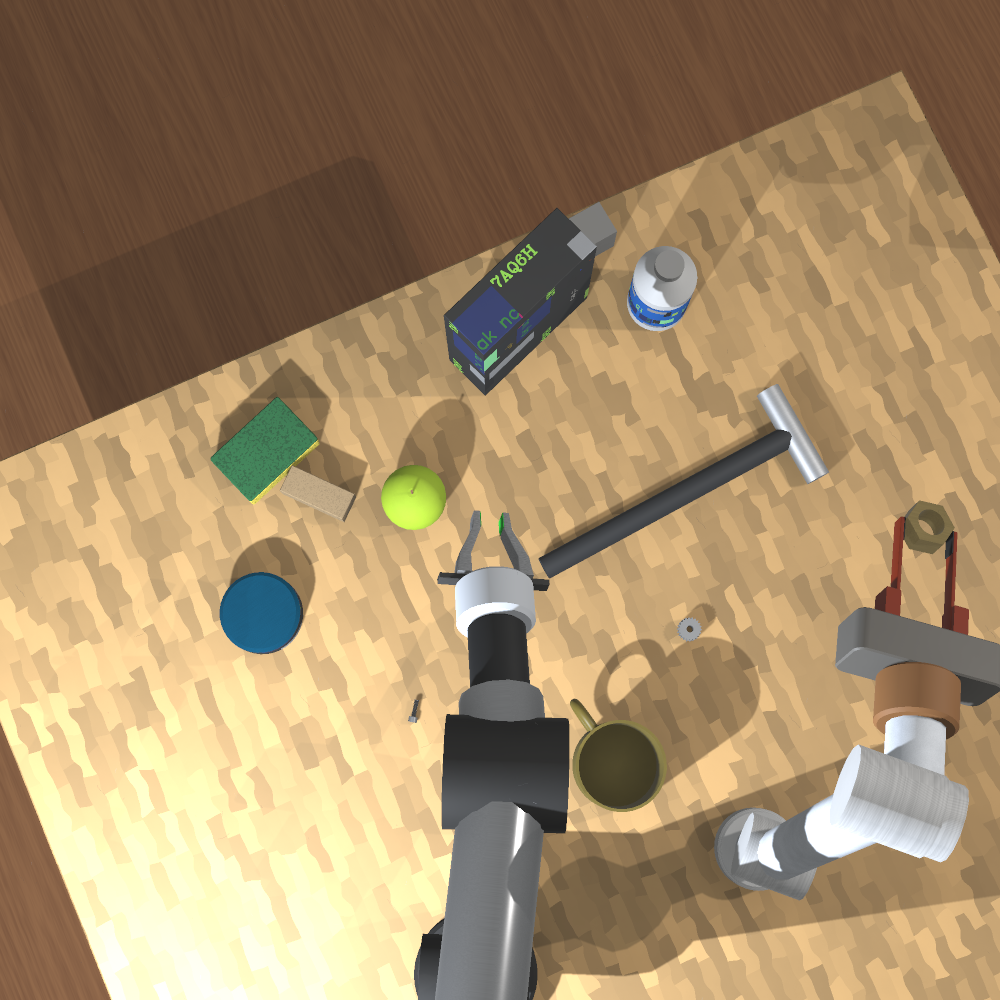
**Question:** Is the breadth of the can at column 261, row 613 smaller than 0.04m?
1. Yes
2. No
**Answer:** 2

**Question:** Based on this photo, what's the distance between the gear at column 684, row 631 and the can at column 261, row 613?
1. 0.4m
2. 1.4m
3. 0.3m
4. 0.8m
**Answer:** 1

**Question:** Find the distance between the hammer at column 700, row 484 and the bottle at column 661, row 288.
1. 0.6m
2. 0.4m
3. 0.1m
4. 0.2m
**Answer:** 4

